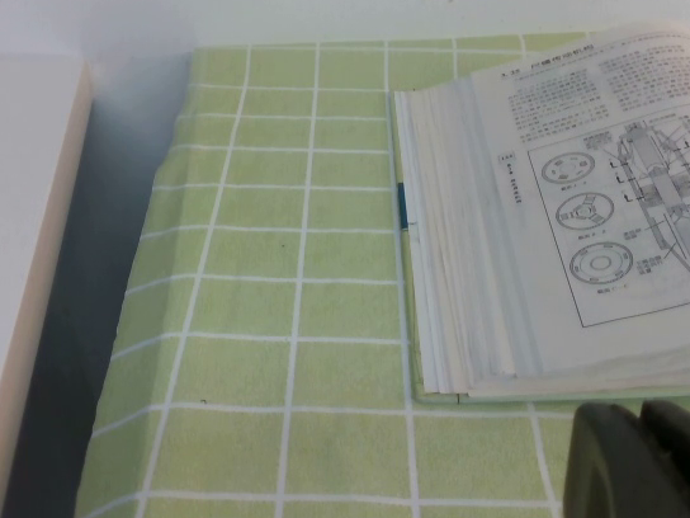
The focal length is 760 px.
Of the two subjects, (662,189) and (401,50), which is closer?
(662,189)

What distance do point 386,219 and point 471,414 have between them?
14.1 centimetres

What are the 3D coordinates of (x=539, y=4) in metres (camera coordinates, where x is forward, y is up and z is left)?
(0.571, 0.187, -0.143)

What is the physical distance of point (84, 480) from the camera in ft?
1.019

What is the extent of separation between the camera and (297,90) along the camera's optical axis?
0.541 meters

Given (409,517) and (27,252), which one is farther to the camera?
(27,252)

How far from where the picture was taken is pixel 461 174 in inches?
17.68

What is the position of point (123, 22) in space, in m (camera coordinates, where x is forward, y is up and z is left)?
(0.562, 0.173, 0.162)

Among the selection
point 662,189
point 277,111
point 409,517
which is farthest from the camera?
point 277,111

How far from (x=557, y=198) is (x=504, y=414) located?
0.138 metres

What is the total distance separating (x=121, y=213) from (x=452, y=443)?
453 mm

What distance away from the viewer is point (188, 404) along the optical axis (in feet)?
1.071

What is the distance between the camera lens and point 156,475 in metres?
0.299

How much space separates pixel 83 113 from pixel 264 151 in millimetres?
155

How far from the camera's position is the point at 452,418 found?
31.8cm

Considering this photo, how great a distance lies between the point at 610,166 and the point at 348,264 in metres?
0.148

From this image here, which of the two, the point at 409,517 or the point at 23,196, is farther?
the point at 23,196

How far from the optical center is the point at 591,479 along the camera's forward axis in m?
0.101

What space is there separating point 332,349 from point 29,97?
0.330 meters

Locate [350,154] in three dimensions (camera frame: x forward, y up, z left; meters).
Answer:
(0.480, 0.066, -0.004)

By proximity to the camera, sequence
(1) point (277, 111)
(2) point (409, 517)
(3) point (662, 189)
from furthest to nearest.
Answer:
(1) point (277, 111) → (3) point (662, 189) → (2) point (409, 517)

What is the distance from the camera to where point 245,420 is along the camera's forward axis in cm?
31.9

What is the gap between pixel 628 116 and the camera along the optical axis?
1.420 ft
